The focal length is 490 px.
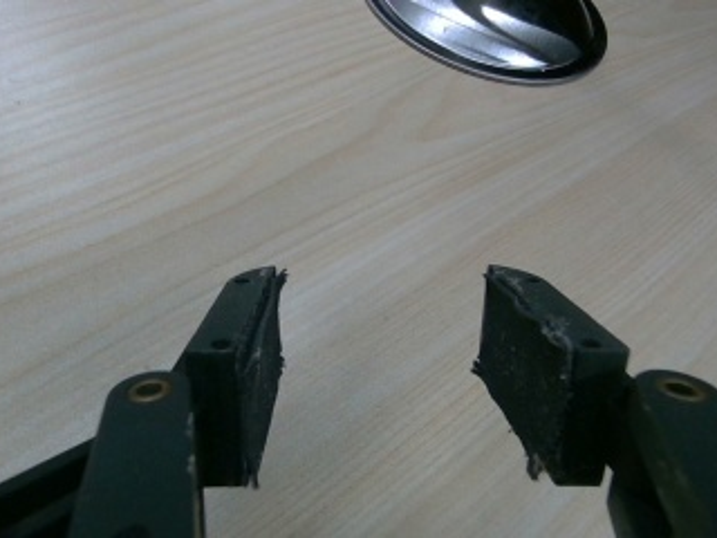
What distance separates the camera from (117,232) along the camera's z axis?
15.8 cm

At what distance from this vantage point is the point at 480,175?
21.0 cm

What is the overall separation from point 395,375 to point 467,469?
0.034 metres

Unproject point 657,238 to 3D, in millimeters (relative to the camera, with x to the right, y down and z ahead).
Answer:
(130, -13, 215)

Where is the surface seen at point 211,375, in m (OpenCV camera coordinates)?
(-0.022, 0.016, 0.071)

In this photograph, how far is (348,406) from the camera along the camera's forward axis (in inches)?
5.72

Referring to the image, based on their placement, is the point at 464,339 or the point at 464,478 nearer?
the point at 464,478

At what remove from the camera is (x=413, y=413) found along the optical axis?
0.488 ft

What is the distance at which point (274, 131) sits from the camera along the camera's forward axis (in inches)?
7.79

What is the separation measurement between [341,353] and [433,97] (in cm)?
14.0

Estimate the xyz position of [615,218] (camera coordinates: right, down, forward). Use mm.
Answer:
(112, -22, 216)

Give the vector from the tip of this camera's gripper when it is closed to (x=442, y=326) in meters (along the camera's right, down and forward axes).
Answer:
(0.023, 0.012, 0.053)

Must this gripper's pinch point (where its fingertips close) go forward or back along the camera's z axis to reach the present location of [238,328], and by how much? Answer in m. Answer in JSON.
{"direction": "back", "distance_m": 0.037}

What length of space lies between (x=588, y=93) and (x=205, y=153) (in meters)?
0.205

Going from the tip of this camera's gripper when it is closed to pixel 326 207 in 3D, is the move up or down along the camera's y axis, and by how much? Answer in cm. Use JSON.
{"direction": "up", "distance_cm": 3.1}

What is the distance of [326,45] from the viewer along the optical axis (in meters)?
0.235

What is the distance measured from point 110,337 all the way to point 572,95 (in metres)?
0.247

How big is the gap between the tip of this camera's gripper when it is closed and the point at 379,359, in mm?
47

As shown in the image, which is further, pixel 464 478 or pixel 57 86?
pixel 57 86

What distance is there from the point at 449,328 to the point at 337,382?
4.4 centimetres

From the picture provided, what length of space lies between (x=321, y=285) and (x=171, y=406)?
0.103 meters

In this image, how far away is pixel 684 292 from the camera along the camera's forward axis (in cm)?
20.1

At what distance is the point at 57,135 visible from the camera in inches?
6.82

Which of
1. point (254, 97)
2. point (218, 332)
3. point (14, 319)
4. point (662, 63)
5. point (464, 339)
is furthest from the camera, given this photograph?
point (662, 63)

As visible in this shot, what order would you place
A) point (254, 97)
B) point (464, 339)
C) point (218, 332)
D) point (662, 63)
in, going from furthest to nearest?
point (662, 63) > point (254, 97) > point (464, 339) > point (218, 332)

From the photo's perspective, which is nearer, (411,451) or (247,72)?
(411,451)

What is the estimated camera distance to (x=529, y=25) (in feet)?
0.861
